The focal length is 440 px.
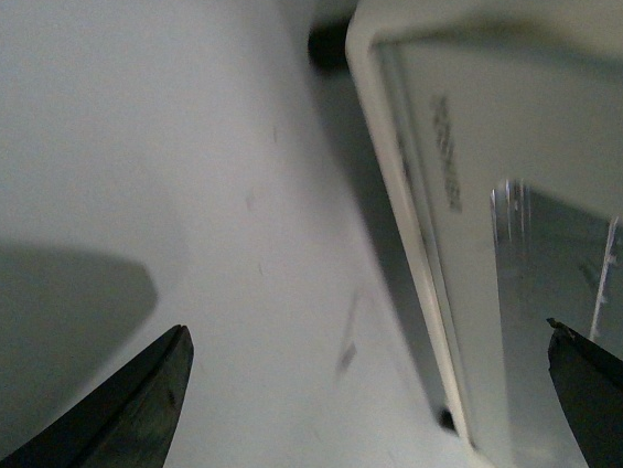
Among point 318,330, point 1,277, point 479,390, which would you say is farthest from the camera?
point 479,390

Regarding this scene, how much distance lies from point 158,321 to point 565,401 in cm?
9.5

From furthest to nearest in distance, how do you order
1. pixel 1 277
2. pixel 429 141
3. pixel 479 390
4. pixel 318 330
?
pixel 479 390 > pixel 318 330 > pixel 429 141 > pixel 1 277

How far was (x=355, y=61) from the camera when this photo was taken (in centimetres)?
12.7

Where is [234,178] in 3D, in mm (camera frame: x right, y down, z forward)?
(-22, -16, 127)

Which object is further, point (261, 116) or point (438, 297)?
point (438, 297)

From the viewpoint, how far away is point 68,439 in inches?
2.64

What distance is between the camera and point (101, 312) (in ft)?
0.317

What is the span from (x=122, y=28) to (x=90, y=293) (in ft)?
0.187

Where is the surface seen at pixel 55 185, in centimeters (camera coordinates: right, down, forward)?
(-5.0, -0.9, 8.6)

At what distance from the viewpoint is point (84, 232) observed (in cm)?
9.1

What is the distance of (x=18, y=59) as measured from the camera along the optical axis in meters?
0.079

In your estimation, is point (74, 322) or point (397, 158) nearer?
point (74, 322)

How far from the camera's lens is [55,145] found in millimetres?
86

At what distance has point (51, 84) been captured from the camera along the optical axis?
84 mm

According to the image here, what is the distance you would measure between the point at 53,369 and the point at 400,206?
0.389 ft

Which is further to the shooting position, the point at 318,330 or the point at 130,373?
the point at 318,330

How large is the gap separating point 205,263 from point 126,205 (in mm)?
29

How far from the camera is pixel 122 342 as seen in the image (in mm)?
102

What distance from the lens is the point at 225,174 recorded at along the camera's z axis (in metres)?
0.124

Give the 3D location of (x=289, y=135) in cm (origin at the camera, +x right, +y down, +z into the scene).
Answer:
(-0.7, -3.3, 14.8)

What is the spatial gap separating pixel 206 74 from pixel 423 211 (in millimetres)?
87

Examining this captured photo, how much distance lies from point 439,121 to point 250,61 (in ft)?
0.189
